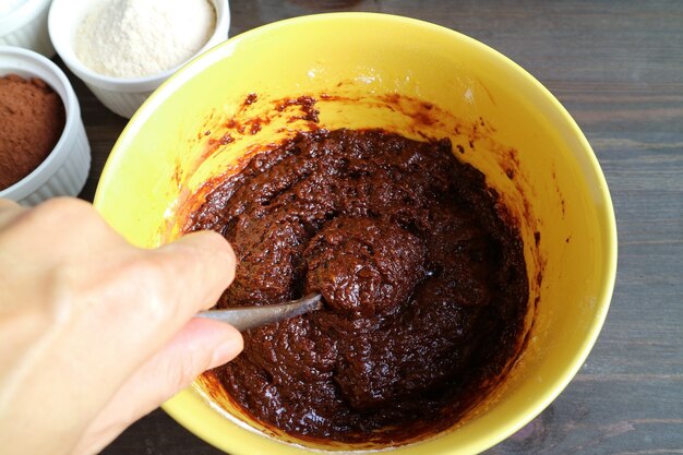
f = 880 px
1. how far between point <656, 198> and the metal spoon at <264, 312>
About 21.5 cm
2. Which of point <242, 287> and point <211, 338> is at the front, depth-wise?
Point <211, 338>
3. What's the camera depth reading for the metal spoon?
About 34.1 cm
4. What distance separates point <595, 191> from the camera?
About 33.3 cm
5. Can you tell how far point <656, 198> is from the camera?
About 43.7 cm
